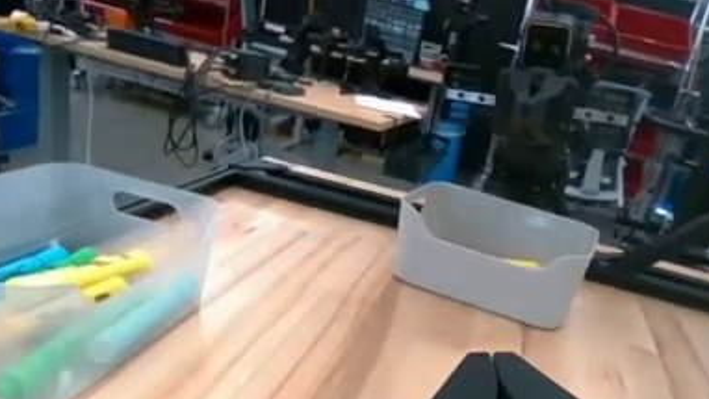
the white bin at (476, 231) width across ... 0.181 m.
